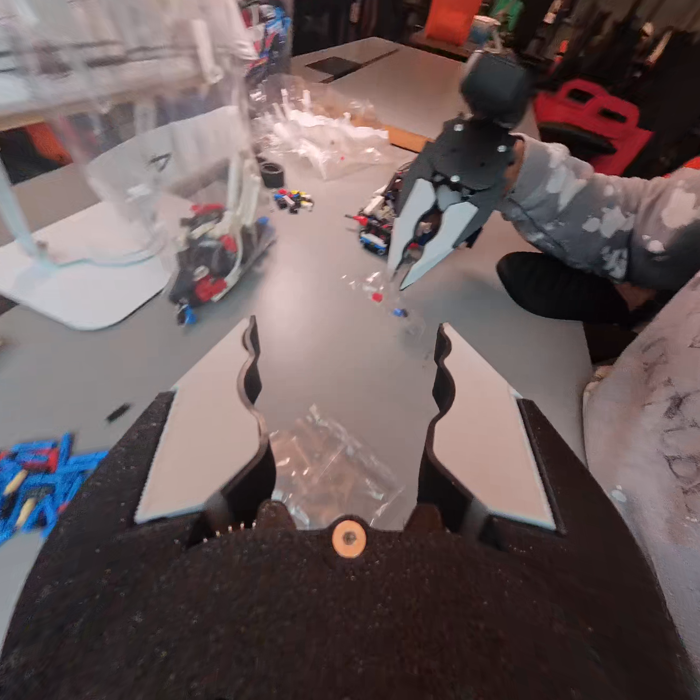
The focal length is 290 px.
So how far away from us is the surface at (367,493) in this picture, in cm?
22.9 centimetres
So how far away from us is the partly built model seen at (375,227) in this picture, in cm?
40.0 centimetres
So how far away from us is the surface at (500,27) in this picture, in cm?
328.7 centimetres
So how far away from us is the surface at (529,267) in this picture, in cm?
42.3 centimetres
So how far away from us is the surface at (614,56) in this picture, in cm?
292.4 centimetres
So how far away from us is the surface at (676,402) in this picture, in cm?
23.0 centimetres
